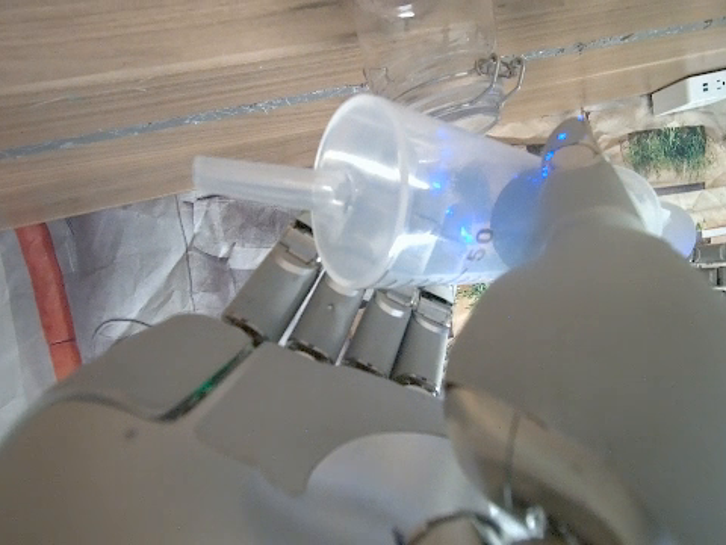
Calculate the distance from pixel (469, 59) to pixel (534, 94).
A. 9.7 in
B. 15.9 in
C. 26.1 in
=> B
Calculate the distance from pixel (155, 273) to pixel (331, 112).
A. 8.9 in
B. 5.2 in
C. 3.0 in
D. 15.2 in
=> D
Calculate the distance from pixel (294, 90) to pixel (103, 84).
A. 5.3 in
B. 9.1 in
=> A
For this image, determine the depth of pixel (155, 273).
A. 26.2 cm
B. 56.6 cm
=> B
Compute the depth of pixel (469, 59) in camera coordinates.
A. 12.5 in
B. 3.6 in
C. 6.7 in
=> C
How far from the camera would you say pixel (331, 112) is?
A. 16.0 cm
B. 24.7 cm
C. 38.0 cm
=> C
